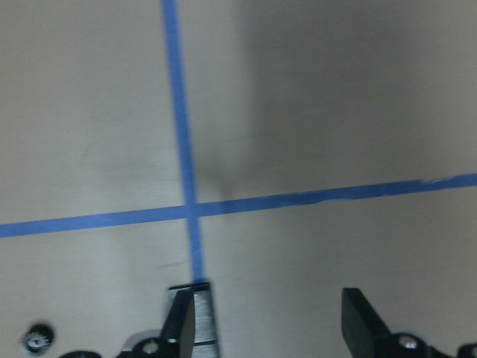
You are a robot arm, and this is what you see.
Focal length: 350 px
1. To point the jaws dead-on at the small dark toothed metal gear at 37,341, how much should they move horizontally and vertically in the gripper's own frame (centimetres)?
left: 17.0 cm, then down: 7.8 cm
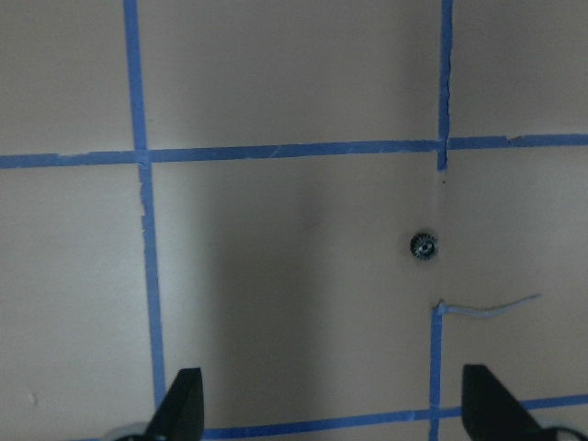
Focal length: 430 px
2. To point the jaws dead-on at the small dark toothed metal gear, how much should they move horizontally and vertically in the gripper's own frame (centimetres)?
right: 9.4 cm, then up: 1.6 cm
